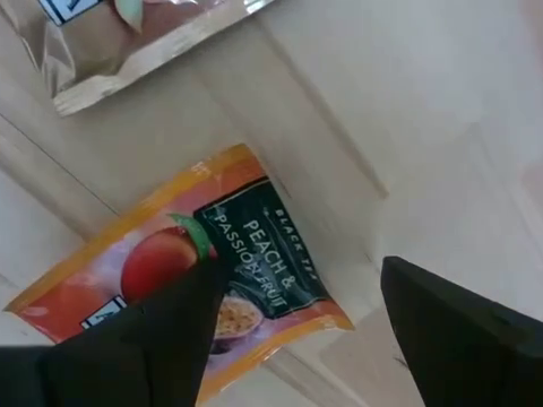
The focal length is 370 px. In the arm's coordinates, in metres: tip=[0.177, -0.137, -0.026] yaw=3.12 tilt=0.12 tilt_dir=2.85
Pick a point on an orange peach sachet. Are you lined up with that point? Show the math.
Orange peach sachet: at (240, 254)
Going straight down, the gripper lands at: (299, 266)
Gap right in the picture: about -0.018 m
Gap up in the picture: about 0.015 m
Picture right, in the arm's axes = (cos(yaw), sin(yaw)) = (cos(3.12), sin(3.12)) = (-1.000, 0.022)
Picture up, in the arm's axes = (-sin(yaw), cos(yaw)) = (-0.022, -1.000)
Move = gap right * picture right + gap up * picture up = -0.018 * (-1.000, 0.022) + 0.015 * (-0.022, -1.000) = (0.018, -0.015) m
Goal = tip + move = (0.177, -0.137) + (0.018, -0.015) = (0.195, -0.152) m
Length of the move = sqrt(0.018^2 + (-0.015)^2) = 0.023 m
Lined up (within 0.02 m)? 0.023 >= 0.02, so no
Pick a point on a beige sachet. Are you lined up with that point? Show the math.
Beige sachet: at (128, 45)
Going straight down, the gripper lands at: (299, 266)
Gap right in the picture: about -0.038 m
Gap up in the picture: about 0.060 m
Picture right, in the arm's axes = (cos(yaw), sin(yaw)) = (cos(3.12), sin(3.12)) = (-1.000, 0.022)
Picture up, in the arm's axes = (-sin(yaw), cos(yaw)) = (-0.022, -1.000)
Move = gap right * picture right + gap up * picture up = -0.038 * (-1.000, 0.022) + 0.060 * (-0.022, -1.000) = (0.037, -0.061) m
Goal = tip + move = (0.177, -0.137) + (0.037, -0.061) = (0.214, -0.198) m
Length of the move = sqrt(0.037^2 + (-0.061)^2) = 0.071 m
Lined up (within 0.02 m)? 0.071 >= 0.02, so no
